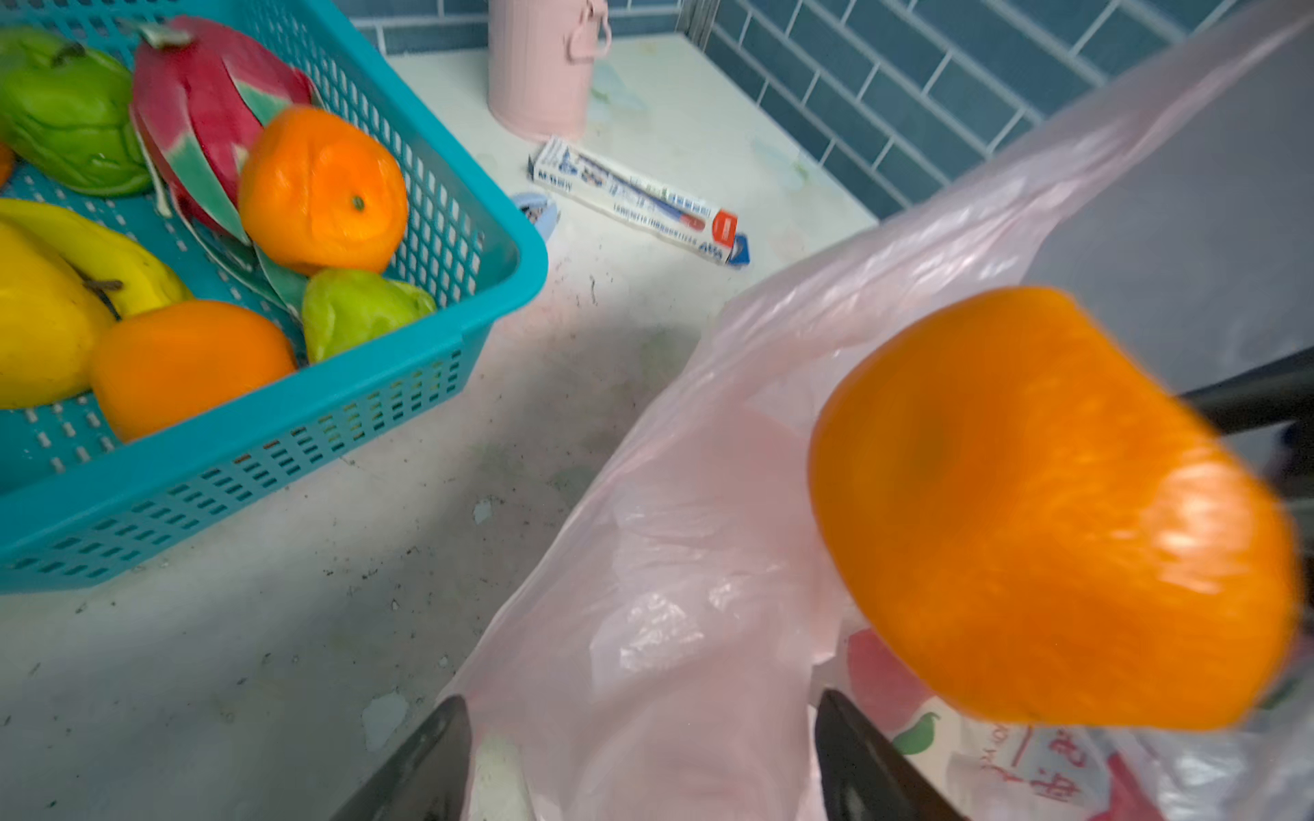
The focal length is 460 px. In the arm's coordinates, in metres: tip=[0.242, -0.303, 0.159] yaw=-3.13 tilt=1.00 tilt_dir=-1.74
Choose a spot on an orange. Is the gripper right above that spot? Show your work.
Orange: at (321, 186)
Going straight down, the gripper lands at: (545, 723)
Gap right in the picture ≈ -0.137 m
Gap up in the picture ≈ 0.211 m
Picture right, in the arm's axes = (cos(yaw), sin(yaw)) = (cos(-3.13), sin(-3.13)) = (-1.000, -0.012)
Picture up, in the arm's axes = (-sin(yaw), cos(yaw)) = (0.012, -1.000)
Move = gap right · picture right + gap up · picture up = -0.137 · (-1.000, -0.012) + 0.211 · (0.012, -1.000) = (0.140, -0.209) m
Target = tip + move = (0.242, -0.303) + (0.140, -0.209) = (0.382, -0.512) m
Distance to move = √(0.140² + (-0.209)²) = 0.252 m
Lined up (within 0.02 m)? 0.252 ≥ 0.02, so no
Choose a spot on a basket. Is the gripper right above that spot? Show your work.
Basket: at (98, 500)
Going straight down, the gripper lands at: (545, 723)
Gap right in the picture ≈ -0.141 m
Gap up in the picture ≈ 0.051 m
Picture right, in the arm's axes = (cos(yaw), sin(yaw)) = (cos(-3.13), sin(-3.13)) = (-1.000, -0.012)
Picture up, in the arm's axes = (-sin(yaw), cos(yaw)) = (0.012, -1.000)
Move = gap right · picture right + gap up · picture up = -0.141 · (-1.000, -0.012) + 0.051 · (0.012, -1.000) = (0.142, -0.049) m
Target = tip + move = (0.242, -0.303) + (0.142, -0.049) = (0.384, -0.352) m
Distance to move = √(0.142² + (-0.049)²) = 0.150 m
Lined up (within 0.02 m)? 0.150 ≥ 0.02, so no
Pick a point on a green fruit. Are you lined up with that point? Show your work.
Green fruit: at (358, 306)
Going straight down, the gripper lands at: (545, 723)
Gap right in the picture ≈ -0.111 m
Gap up in the picture ≈ 0.159 m
Picture right, in the arm's axes = (cos(yaw), sin(yaw)) = (cos(-3.13), sin(-3.13)) = (-1.000, -0.012)
Picture up, in the arm's axes = (-sin(yaw), cos(yaw)) = (0.012, -1.000)
Move = gap right · picture right + gap up · picture up = -0.111 · (-1.000, -0.012) + 0.159 · (0.012, -1.000) = (0.113, -0.158) m
Target = tip + move = (0.242, -0.303) + (0.113, -0.158) = (0.355, -0.461) m
Distance to move = √(0.113² + (-0.158)²) = 0.194 m
Lined up (within 0.02 m)? 0.194 ≥ 0.02, so no
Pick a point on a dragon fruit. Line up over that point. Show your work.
Dragon fruit: at (212, 87)
Going straight down, the gripper lands at: (545, 723)
Gap right in the picture ≈ -0.200 m
Gap up in the picture ≈ 0.261 m
Picture right, in the arm's axes = (cos(yaw), sin(yaw)) = (cos(-3.13), sin(-3.13)) = (-1.000, -0.012)
Picture up, in the arm's axes = (-sin(yaw), cos(yaw)) = (0.012, -1.000)
Move = gap right · picture right + gap up · picture up = -0.200 · (-1.000, -0.012) + 0.261 · (0.012, -1.000) = (0.203, -0.259) m
Target = tip + move = (0.242, -0.303) + (0.203, -0.259) = (0.445, -0.562) m
Distance to move = √(0.203² + (-0.259)²) = 0.329 m
Lined up to begin with (within 0.02 m)? 0.329 ≥ 0.02, so no
